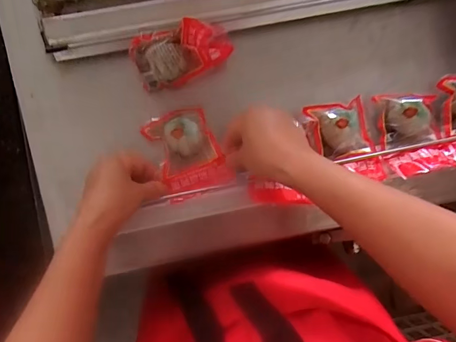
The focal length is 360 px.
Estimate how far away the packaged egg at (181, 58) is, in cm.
44.4
